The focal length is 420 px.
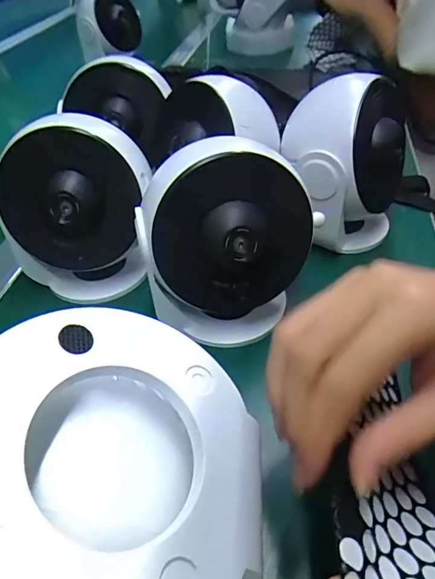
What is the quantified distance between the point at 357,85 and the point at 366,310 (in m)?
0.234

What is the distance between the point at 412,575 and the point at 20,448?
14.1 cm

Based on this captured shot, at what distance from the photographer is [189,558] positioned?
10.1 centimetres

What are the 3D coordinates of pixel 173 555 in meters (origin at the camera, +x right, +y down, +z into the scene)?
(-0.010, 0.063, 0.100)

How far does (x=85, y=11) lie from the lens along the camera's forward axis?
660 mm

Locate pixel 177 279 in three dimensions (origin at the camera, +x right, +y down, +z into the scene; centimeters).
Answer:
(-2.4, -0.6, 25.1)

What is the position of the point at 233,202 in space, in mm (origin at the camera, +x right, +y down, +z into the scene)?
(9, -49, 238)

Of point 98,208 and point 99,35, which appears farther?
point 99,35

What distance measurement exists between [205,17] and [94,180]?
1191 mm

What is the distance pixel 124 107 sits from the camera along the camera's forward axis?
0.363 metres

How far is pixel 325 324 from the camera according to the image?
161 mm

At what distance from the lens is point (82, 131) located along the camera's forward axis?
26.6 cm

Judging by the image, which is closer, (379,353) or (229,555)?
(229,555)

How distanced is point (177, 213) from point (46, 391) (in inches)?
5.76

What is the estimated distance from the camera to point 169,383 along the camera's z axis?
0.128 metres

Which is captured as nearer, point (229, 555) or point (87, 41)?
point (229, 555)

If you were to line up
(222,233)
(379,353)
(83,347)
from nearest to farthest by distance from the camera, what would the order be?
(83,347), (379,353), (222,233)

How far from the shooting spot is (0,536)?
86 millimetres

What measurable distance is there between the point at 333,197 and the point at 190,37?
1.303m

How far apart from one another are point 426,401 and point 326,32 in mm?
715

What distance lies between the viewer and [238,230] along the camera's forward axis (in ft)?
0.764

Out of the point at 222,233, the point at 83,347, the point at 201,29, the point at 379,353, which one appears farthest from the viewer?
the point at 201,29

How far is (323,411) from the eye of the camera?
145 millimetres
